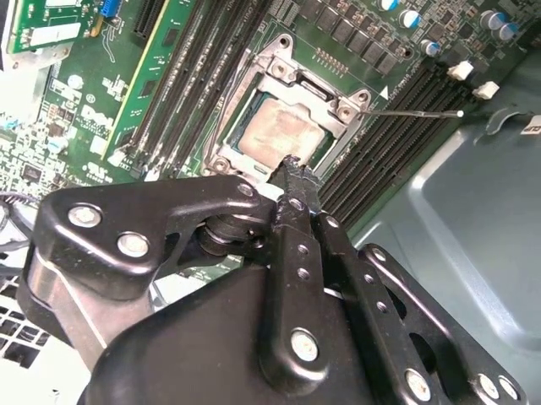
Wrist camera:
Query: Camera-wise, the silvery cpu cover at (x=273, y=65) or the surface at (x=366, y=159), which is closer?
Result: That would be the silvery cpu cover at (x=273, y=65).
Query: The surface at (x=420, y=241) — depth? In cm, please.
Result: I'd say 19.5 cm.
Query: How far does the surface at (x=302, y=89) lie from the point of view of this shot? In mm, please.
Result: That's 191 mm.
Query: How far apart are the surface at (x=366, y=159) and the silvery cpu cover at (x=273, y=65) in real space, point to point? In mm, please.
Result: They're about 84 mm apart.
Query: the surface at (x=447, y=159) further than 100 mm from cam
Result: yes
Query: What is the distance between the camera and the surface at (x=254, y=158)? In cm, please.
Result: The surface at (x=254, y=158) sits about 21.2 cm away.
